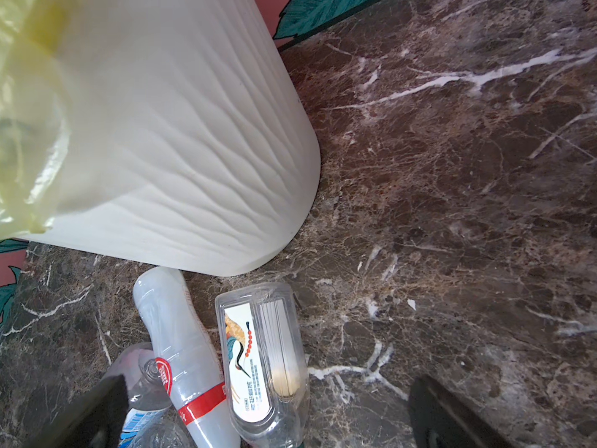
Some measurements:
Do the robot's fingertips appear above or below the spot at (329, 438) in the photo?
Above.
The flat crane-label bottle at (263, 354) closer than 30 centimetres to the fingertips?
Yes.
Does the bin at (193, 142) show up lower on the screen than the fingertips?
No.
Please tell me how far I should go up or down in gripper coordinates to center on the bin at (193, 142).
5.7 centimetres up.
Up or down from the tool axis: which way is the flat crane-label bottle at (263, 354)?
Down.
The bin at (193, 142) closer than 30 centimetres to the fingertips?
Yes.
